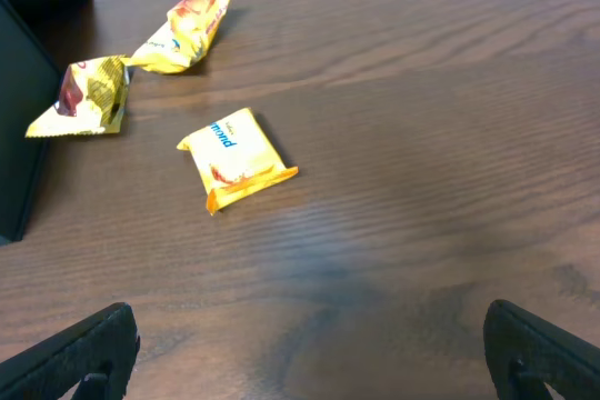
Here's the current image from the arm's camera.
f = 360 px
| fingertip approach offset of the yellow Le-mond packet at (237, 159) (cm) | 14.7 |
| side shift to align with the yellow snack at (87, 111) (cm) | left 15.9 |
| the yellow Le-mond packet at (237, 159) left-right relation to gripper | left |
